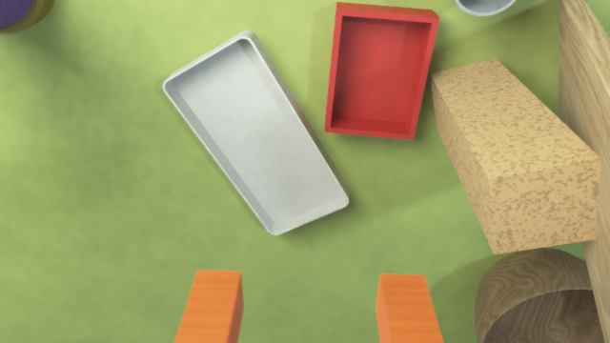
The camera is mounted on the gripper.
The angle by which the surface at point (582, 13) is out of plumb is 0 degrees.
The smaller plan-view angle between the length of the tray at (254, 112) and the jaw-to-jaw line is 60 degrees.
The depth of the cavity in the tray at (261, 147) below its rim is 1.8 centimetres.
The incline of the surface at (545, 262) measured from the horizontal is 77 degrees.
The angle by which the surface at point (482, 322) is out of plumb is 3 degrees.
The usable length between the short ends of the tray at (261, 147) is 17.5 centimetres.
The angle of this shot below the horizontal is 59 degrees.
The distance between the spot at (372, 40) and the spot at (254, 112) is 11.8 centimetres.
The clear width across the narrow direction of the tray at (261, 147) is 8.3 centimetres.
